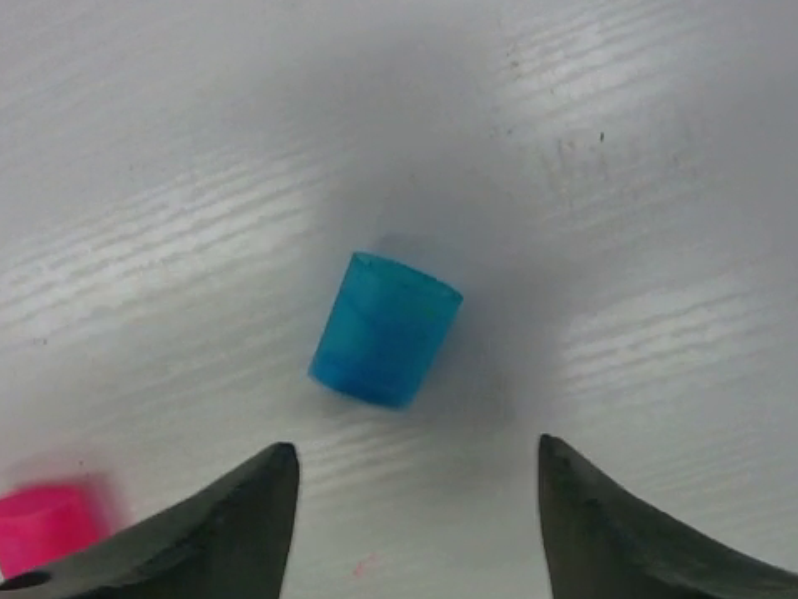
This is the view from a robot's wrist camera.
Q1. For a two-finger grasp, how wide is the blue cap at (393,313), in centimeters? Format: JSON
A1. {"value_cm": 2.5}

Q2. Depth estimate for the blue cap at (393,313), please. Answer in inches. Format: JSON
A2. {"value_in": 5.7}

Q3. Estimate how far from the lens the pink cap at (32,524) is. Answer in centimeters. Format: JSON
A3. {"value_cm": 16.1}

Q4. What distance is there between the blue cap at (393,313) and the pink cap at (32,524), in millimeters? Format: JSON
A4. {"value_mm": 105}

